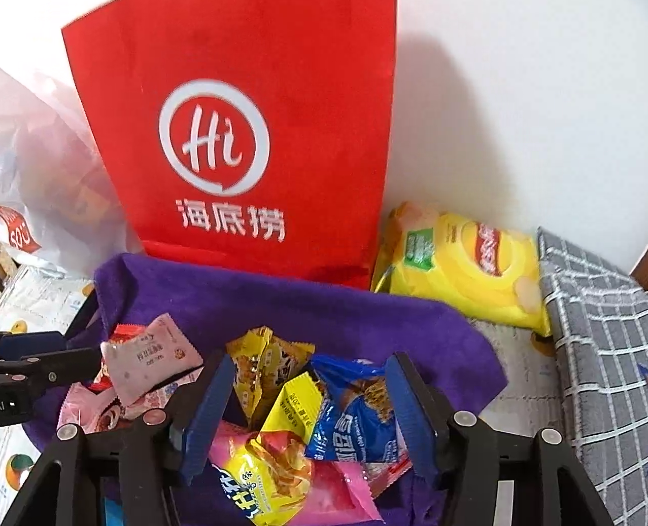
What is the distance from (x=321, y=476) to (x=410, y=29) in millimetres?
341

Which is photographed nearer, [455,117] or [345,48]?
[345,48]

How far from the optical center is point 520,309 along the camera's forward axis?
0.25 meters

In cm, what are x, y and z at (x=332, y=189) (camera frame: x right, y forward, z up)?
(0.6, 19.3, 4.6)

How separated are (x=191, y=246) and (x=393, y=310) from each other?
7.24 inches

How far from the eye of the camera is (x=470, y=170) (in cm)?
29.4

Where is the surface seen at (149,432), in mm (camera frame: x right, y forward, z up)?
(-44, 62, -43)

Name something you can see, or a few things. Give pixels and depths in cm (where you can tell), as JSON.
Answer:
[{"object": "red paper bag", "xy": [242, 135], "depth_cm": 17.7}, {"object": "yellow chips bag", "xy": [466, 266], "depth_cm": 26.2}, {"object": "grey checked cushion", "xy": [608, 337]}, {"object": "blue cookie packet", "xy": [351, 418], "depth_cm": 14.7}]

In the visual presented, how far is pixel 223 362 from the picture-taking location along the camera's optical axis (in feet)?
0.32

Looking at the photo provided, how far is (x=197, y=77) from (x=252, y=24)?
0.159 feet

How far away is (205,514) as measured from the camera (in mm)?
149

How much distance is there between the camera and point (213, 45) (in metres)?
0.14

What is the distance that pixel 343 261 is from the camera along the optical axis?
0.23 metres

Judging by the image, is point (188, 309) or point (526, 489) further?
point (188, 309)

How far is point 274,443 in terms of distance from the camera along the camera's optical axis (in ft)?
0.48

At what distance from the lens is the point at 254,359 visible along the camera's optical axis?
0.587 feet

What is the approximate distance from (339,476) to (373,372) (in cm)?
6.7

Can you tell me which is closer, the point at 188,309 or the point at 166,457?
the point at 166,457
